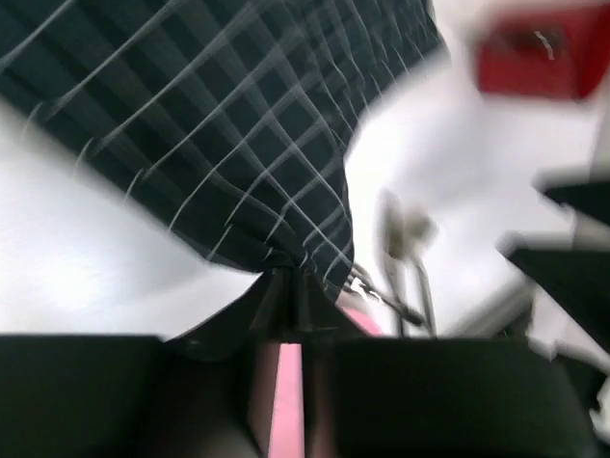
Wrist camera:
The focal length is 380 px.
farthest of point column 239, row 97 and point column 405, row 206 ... Point column 405, row 206.
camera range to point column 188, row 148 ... 20.0 cm.
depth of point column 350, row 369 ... 3.2 cm.
